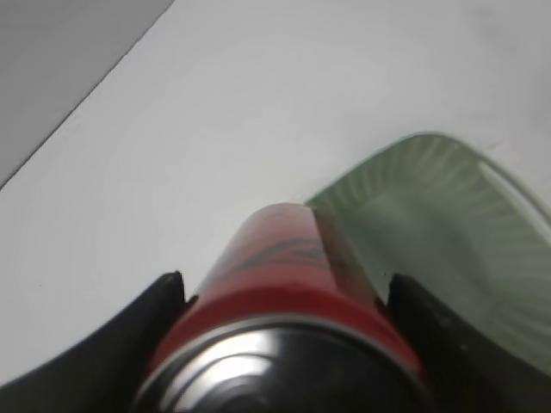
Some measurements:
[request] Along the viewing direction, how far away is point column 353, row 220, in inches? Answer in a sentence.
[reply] The camera sees point column 353, row 220 at a depth of 12.6 inches.
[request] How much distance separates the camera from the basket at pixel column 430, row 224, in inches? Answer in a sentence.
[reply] The depth of the basket at pixel column 430, row 224 is 12.4 inches.
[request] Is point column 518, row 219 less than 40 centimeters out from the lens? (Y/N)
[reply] Y.
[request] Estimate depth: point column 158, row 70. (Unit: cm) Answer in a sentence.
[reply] The depth of point column 158, row 70 is 36.2 centimeters.
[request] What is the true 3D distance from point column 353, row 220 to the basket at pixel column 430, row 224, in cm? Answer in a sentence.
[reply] Point column 353, row 220 and the basket at pixel column 430, row 224 are 5.6 centimeters apart.
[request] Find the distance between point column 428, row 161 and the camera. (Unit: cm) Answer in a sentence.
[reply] The distance between the lens and point column 428, row 161 is 31.7 centimeters.
